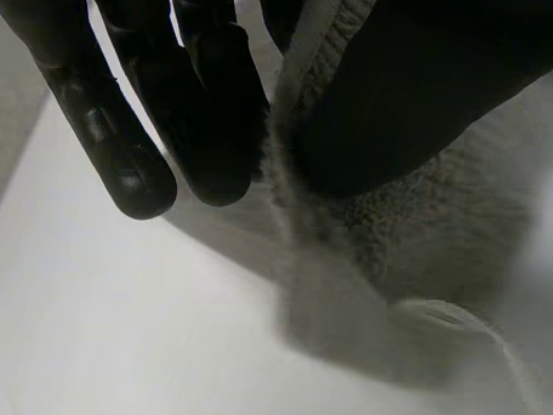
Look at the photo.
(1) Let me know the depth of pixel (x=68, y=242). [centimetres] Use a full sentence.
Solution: Pixel (x=68, y=242) lies at roughly 47.6 cm from the camera.
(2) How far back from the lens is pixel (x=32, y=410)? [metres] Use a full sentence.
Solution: Pixel (x=32, y=410) has a depth from the camera of 0.421 m.
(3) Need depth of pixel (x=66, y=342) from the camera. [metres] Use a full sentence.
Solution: The z-distance from the camera to pixel (x=66, y=342) is 0.417 m.
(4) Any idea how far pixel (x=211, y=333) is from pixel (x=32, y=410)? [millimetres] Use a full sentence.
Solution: The actual distance between pixel (x=211, y=333) and pixel (x=32, y=410) is close to 238 mm.
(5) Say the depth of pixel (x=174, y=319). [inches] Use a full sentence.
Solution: In camera coordinates, pixel (x=174, y=319) has a depth of 12.9 in.
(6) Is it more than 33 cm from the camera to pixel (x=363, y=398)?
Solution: no
